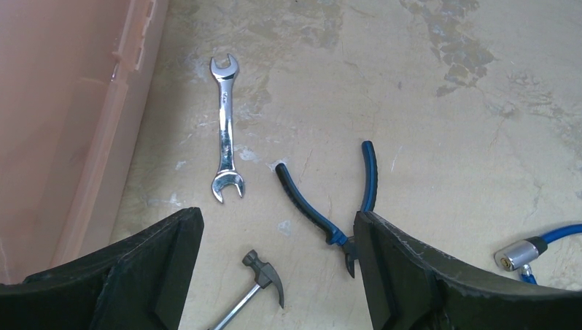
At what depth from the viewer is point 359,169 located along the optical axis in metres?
0.374

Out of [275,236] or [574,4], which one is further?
[574,4]

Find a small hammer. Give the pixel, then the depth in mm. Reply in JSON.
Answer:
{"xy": [261, 283], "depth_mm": 319}

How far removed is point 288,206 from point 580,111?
17.68 inches

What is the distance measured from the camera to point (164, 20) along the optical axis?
0.368 meters

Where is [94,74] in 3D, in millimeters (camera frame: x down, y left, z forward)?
(-63, 137, 218)

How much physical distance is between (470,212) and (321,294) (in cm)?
21.2

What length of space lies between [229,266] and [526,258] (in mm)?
343

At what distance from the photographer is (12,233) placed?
173 mm

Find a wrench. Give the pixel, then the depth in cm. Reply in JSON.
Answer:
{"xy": [224, 129], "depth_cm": 35.7}

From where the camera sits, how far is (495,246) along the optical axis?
1.258 feet

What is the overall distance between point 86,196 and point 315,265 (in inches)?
9.03

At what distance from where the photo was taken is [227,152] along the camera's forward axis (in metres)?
0.352

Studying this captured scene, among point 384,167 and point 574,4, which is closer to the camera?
point 384,167

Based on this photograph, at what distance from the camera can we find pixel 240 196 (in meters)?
0.345

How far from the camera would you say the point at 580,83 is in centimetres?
45.4

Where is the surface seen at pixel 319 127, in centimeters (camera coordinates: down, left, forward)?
(-4.5, -3.5, 37.6)

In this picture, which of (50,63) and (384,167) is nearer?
(50,63)

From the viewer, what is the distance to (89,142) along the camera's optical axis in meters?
0.224
